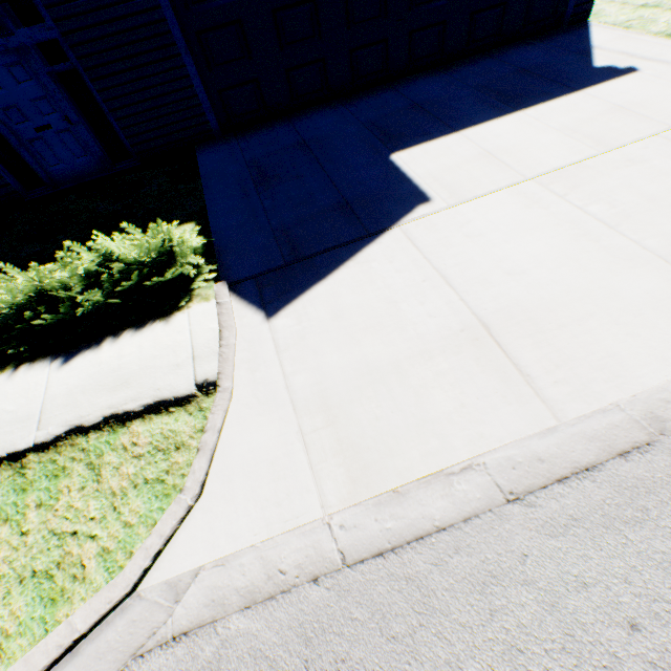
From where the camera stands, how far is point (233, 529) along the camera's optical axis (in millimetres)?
2777

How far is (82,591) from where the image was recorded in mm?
2611

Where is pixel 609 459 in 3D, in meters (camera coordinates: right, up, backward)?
(2.16, -0.98, -2.65)

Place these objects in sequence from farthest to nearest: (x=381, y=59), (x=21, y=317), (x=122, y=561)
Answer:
(x=381, y=59) → (x=21, y=317) → (x=122, y=561)

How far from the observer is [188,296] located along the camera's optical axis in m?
4.39

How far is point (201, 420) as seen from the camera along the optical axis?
3.32 metres

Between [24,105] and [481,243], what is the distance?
8.42 m

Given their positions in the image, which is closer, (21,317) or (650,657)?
(650,657)

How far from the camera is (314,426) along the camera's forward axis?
3176mm

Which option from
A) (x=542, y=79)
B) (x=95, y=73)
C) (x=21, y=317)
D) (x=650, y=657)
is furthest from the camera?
(x=542, y=79)

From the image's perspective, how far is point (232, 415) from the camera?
11.0 feet

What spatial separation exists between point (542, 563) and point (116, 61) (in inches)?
369

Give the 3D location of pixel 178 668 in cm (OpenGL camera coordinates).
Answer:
(-108, -230, -232)

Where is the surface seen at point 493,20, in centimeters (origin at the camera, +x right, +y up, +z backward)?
(362, 722, -769)

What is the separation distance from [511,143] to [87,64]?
7603 millimetres

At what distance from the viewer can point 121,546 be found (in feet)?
9.05

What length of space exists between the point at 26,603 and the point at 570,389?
4.82 metres

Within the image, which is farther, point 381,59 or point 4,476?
point 381,59

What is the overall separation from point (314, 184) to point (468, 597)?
5.77 m

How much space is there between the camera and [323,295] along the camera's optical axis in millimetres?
4152

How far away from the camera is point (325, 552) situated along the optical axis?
259 cm

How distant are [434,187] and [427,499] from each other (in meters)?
4.47

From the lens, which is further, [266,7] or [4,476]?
[266,7]
